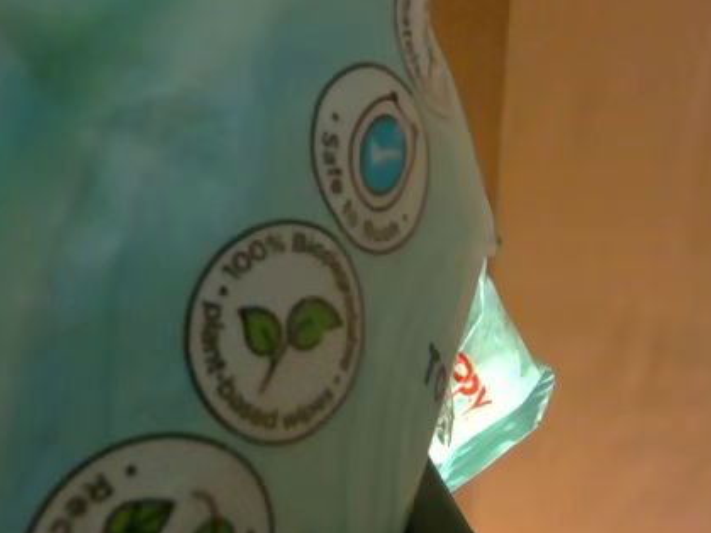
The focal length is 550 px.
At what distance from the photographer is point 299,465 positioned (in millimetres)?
64

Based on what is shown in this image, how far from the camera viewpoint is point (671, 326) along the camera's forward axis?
0.487m

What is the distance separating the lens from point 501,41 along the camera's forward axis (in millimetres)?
530

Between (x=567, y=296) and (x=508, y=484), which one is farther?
(x=508, y=484)

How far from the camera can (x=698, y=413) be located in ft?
1.610

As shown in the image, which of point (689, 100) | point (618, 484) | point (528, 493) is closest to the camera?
point (689, 100)

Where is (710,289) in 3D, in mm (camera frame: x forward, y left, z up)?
(461, -294, -19)

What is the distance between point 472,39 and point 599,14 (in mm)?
106

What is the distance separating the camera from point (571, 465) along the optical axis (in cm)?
58.6

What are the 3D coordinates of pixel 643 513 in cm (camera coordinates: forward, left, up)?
(54.4, -28.5, -24.4)

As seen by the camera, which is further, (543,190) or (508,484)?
(508,484)

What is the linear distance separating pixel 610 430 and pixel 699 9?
0.378 meters

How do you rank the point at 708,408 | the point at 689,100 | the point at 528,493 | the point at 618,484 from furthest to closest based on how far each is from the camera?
1. the point at 528,493
2. the point at 618,484
3. the point at 708,408
4. the point at 689,100

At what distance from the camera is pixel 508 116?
1.773 feet

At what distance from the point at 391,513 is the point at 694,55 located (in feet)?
1.599

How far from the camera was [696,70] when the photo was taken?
43.1 centimetres

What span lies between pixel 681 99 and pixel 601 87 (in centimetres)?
6.4

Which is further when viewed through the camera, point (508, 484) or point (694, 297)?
point (508, 484)

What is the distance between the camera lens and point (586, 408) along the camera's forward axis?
0.560 meters

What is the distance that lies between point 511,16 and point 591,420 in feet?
1.320

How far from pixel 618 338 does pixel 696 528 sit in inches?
7.54

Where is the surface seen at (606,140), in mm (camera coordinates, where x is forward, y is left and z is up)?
(485, -219, 110)

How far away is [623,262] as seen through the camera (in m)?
0.500
